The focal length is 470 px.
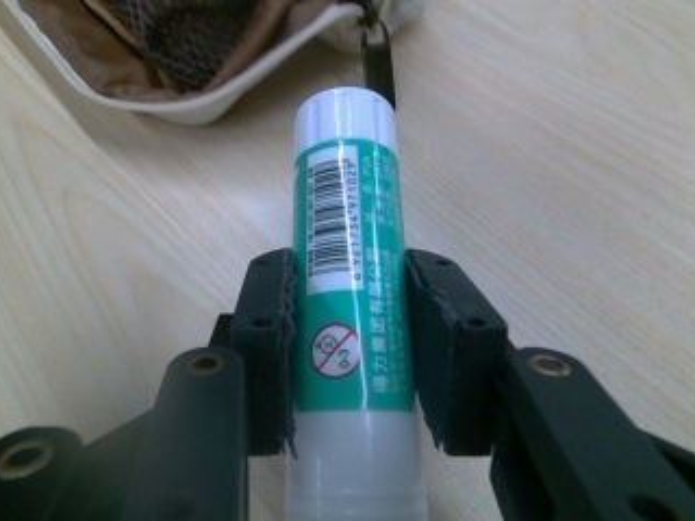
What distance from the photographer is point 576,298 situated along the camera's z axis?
136 millimetres

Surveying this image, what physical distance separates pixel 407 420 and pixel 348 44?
136 millimetres

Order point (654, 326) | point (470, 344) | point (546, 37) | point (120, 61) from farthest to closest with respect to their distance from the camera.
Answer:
point (546, 37) → point (120, 61) → point (654, 326) → point (470, 344)

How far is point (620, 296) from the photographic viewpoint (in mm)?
137

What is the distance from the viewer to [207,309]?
0.441 ft

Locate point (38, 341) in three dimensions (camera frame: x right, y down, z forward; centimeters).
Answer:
(-9.0, 2.4, 13.0)

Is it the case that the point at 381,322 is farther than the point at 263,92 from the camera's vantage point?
No

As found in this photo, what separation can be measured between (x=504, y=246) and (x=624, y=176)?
1.81 inches

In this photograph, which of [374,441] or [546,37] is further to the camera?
[546,37]

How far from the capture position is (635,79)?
170mm

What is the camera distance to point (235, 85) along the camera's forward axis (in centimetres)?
13.7

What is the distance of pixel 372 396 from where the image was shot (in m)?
0.083

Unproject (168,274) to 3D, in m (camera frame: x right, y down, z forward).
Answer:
(-0.054, 0.004, 0.139)

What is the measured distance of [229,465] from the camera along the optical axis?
0.050 m

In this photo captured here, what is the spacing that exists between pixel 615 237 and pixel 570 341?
0.036 metres

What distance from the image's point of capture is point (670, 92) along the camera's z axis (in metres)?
0.167

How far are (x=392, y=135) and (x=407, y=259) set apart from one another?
3.6 cm
